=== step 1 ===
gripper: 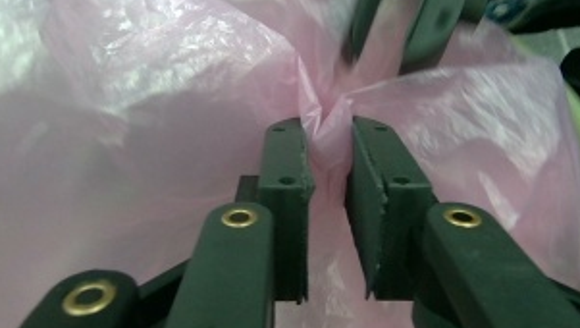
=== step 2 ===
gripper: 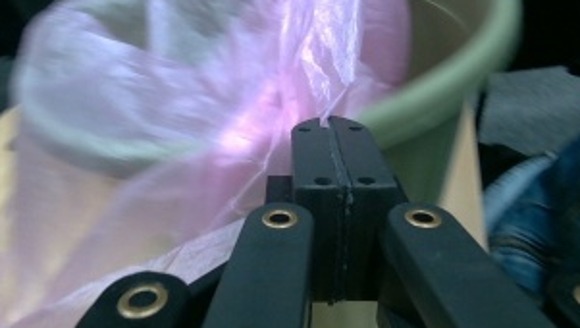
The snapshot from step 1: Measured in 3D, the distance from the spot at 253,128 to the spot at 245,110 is 0.6 cm.
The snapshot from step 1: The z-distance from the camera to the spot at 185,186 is 14.0 cm.
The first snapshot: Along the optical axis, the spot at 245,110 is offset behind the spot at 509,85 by 3.1 cm.
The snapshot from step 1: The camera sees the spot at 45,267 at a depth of 13.2 cm.
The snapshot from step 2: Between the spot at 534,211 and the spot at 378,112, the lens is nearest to the spot at 378,112.
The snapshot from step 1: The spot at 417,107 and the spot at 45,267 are 12.3 cm apart.
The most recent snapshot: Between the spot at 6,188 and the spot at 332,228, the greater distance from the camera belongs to the spot at 6,188.
